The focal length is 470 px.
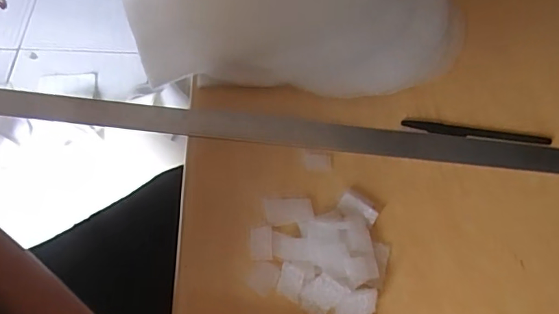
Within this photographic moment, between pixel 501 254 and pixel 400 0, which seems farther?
pixel 400 0

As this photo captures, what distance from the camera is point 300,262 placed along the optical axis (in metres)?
0.382

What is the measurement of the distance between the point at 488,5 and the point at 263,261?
1.337ft

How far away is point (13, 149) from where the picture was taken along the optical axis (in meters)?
1.219

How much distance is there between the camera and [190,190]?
417 millimetres

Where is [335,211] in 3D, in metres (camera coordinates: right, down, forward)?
(0.048, 0.047, 0.418)

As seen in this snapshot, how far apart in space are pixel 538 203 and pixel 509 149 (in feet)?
0.182

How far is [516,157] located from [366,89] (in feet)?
0.511

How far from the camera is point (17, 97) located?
0.431 metres

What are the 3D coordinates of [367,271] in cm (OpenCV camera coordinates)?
(6.8, 8.9, 38.3)

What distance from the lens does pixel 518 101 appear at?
496mm

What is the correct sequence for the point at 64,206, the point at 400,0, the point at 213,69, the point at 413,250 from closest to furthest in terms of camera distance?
the point at 413,250 < the point at 213,69 < the point at 400,0 < the point at 64,206

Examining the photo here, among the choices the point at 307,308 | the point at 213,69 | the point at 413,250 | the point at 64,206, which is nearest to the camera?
the point at 307,308

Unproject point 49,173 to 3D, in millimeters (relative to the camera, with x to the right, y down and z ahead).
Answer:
(-594, 41, 1184)

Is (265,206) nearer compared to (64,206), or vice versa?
(265,206)

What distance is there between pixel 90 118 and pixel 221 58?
0.138 metres

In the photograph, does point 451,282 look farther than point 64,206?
No

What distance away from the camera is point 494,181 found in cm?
45.4

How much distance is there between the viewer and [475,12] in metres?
0.551

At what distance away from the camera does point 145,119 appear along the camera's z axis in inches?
17.29

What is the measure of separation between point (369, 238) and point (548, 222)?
0.556ft

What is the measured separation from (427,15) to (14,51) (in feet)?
4.338

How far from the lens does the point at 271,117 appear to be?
455 millimetres
